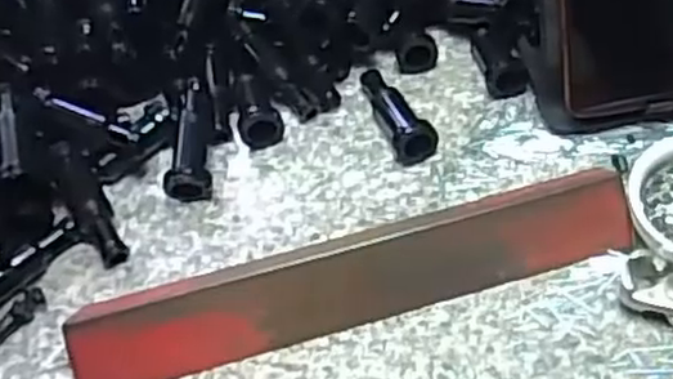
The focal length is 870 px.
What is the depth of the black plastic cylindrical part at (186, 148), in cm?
46.3
